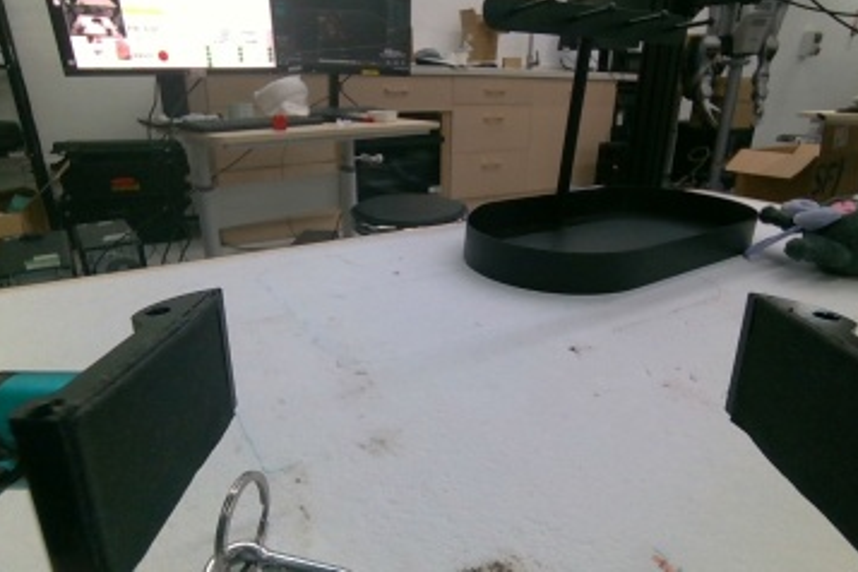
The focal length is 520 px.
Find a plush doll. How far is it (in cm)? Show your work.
Pixel: (849, 229)
Edges: (826, 269), (830, 199)
Size in pixels = √((830 - 826)² + (269 - 199)²) = 70 px
True size ≈ 5.3 cm
Distance from the camera = focal length × true size / size in pixels = 520 × 5.3 / 70 = 39.4 cm
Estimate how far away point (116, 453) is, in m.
0.061
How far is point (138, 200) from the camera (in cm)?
235.4
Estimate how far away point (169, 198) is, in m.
2.403
